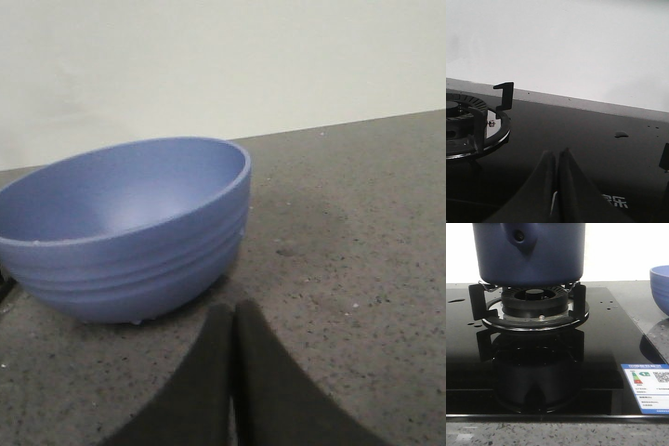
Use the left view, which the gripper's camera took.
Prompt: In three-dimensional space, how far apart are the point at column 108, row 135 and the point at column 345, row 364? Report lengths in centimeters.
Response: 44.7 centimeters.

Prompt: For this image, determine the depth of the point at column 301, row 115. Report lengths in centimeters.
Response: 55.2 centimeters.

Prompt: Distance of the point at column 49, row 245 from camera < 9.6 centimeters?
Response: No.

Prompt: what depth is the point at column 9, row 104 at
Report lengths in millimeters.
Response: 554 millimeters.

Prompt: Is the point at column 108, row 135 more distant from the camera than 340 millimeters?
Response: Yes.

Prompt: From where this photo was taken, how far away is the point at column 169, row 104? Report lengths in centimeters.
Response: 54.9 centimeters.

